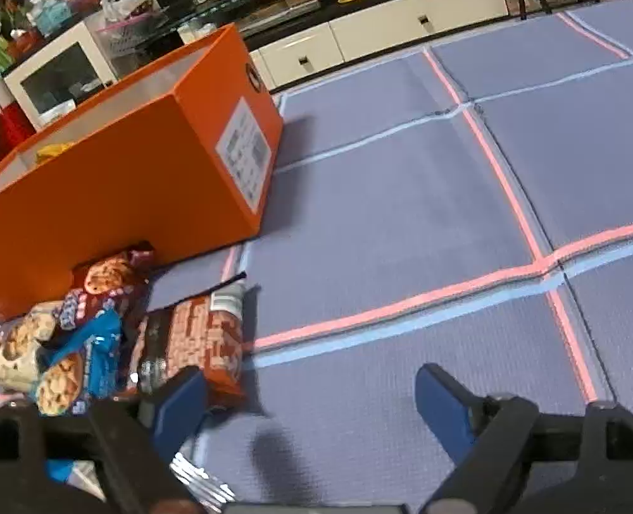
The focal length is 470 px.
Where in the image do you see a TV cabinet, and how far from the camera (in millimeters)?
[364,24], 1329 millimeters

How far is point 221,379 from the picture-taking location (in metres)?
0.180

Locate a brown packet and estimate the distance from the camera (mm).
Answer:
[199,339], 194 mm

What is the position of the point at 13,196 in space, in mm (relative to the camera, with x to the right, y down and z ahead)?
(-197, -40, 261)

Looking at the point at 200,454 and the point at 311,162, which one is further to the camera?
the point at 311,162

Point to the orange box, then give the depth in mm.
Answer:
[124,193], 260 mm

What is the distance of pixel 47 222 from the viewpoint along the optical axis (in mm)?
274

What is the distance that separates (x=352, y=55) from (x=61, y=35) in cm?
108.0

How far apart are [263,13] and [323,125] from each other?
128.9 centimetres

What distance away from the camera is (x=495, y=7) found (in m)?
1.253

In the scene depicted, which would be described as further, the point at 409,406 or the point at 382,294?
the point at 382,294

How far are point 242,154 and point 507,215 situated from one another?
0.164 metres

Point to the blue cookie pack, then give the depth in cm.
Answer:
(79, 365), 21.1 cm

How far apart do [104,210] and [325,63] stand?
4.268 feet

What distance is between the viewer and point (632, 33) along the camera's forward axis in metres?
0.306

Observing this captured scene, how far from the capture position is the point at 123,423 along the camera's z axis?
0.082 meters

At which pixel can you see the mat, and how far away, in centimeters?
(617, 155), 20.9 centimeters

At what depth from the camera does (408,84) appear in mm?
368

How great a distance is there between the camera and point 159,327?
0.207 m

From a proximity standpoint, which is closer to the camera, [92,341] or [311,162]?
[92,341]

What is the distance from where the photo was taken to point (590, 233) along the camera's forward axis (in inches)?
7.16

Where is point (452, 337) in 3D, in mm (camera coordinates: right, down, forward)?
(52, 31, 175)
